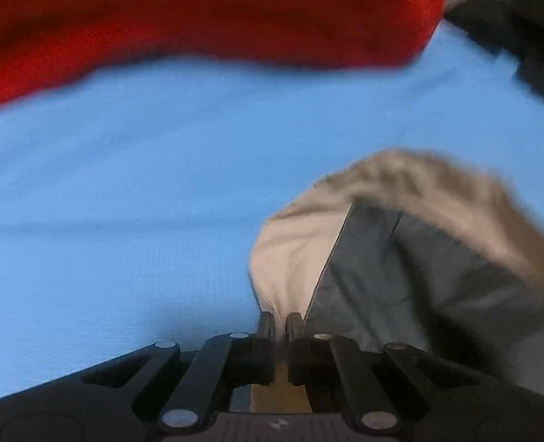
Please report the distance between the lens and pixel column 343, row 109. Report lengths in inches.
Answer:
Depth: 10.6 in.
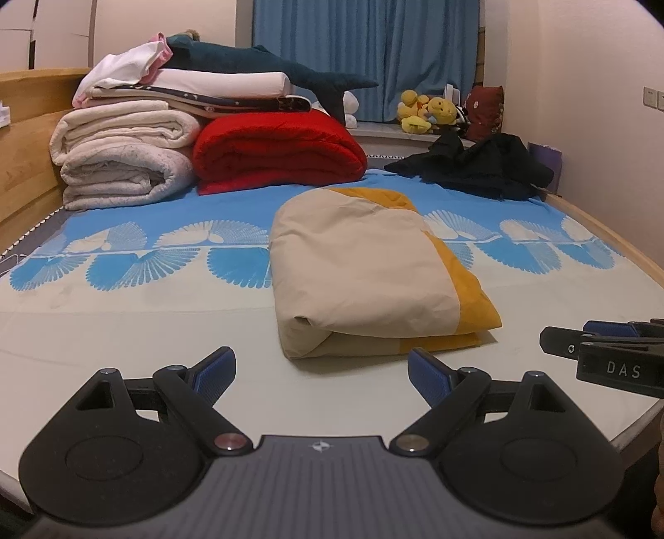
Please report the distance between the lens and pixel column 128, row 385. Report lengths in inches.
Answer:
Depth: 3.1 in.
